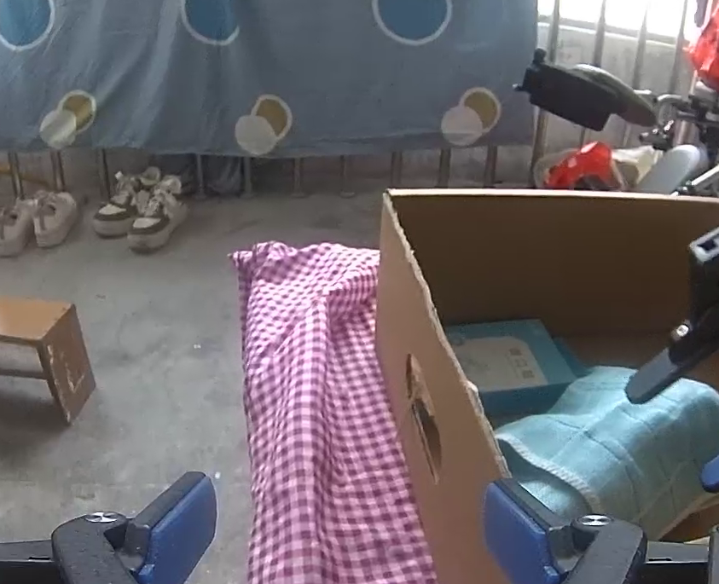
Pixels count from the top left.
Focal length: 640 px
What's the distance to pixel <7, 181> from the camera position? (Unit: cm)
174.0 centimeters.
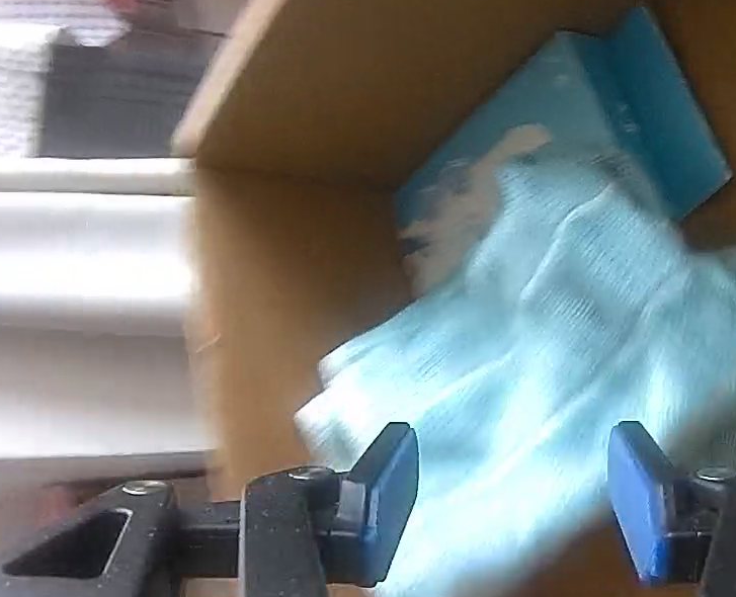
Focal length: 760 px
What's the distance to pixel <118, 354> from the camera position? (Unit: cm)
112.8 centimeters.
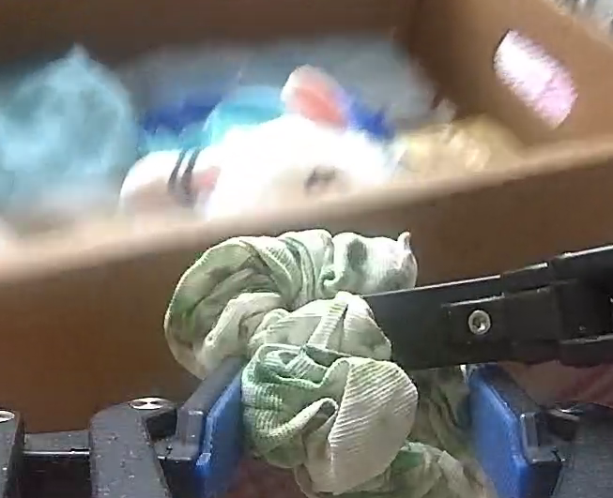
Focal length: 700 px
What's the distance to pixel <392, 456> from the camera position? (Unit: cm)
12.7 centimeters.
